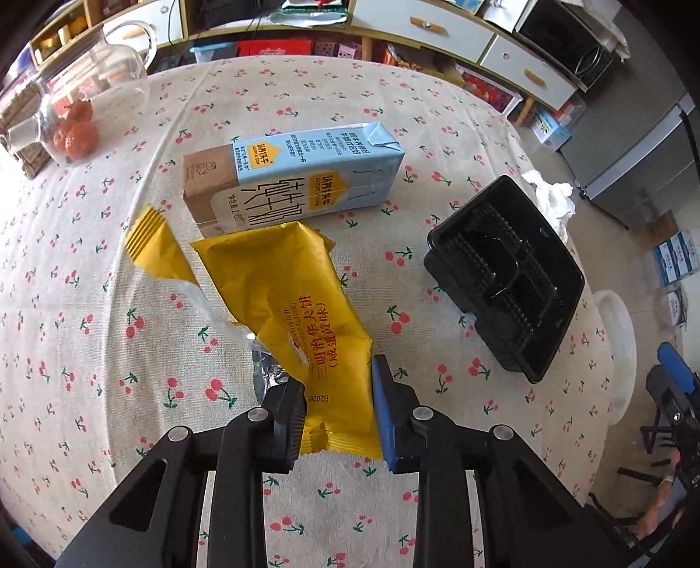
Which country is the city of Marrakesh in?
Marrakesh is in Morocco.

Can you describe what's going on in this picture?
A gripper reaches over a table with a cherry-patterned cloth, where a torn yellow wrapper, a drink carton and a black plastic tray are lying.

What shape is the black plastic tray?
It is roughly rectangular with rounded corners.

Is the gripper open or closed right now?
The gripper is open, with its jaws apart on either side of the wrapper.

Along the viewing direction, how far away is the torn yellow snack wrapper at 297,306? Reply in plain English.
The torn yellow snack wrapper at 297,306 lies at roughly 12 cm from the camera.

